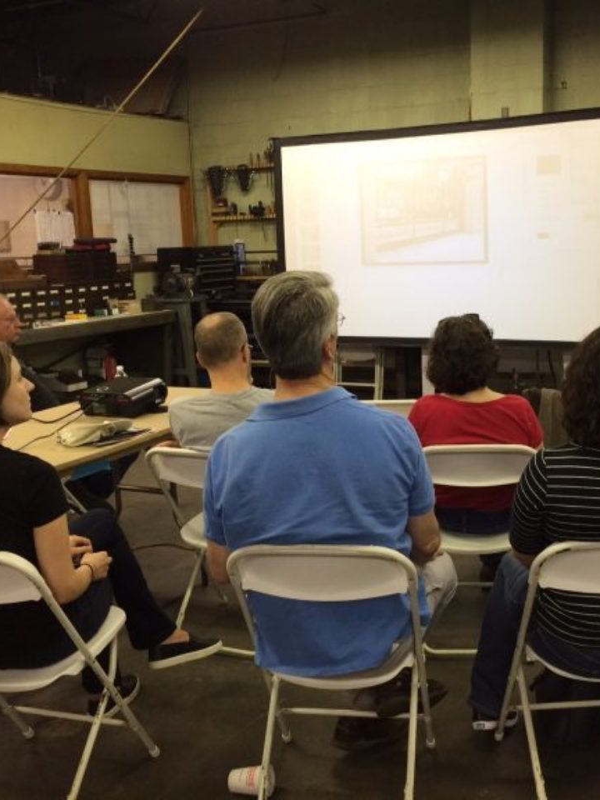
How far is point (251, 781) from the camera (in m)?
1.933
